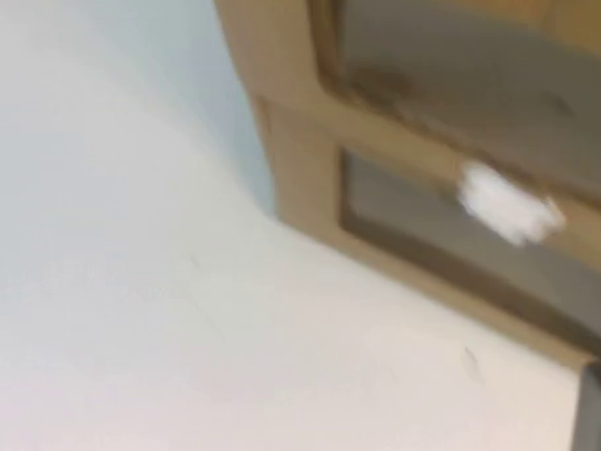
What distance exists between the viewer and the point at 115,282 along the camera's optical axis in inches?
20.40

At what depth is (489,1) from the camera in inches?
9.83

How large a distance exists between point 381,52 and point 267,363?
0.223 meters

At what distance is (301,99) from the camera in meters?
0.363

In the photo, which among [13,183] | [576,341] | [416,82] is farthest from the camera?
[13,183]

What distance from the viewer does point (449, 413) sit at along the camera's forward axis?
0.446 meters

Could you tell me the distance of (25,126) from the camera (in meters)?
0.594

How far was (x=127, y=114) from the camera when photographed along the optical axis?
23.10 inches

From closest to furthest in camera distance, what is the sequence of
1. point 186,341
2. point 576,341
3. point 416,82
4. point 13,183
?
1. point 416,82
2. point 576,341
3. point 186,341
4. point 13,183

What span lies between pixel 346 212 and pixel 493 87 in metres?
0.173

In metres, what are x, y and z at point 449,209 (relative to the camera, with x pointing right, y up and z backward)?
(0.078, 0.008, -0.413)

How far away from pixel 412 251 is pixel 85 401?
0.705 feet

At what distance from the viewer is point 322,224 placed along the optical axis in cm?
48.4

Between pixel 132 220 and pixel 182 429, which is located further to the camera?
pixel 132 220

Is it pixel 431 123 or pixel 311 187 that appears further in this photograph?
pixel 311 187

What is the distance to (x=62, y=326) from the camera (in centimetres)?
50.8

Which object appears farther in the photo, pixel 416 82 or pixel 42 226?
pixel 42 226

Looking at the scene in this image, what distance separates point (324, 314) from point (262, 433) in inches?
3.20

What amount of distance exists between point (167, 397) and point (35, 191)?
0.609ft

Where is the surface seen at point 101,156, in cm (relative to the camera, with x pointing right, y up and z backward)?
(-14.0, 4.8, -57.1)

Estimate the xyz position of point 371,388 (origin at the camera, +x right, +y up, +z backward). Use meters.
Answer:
(0.042, -0.095, -0.460)

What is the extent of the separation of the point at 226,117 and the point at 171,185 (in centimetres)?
6.6

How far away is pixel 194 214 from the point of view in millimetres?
536
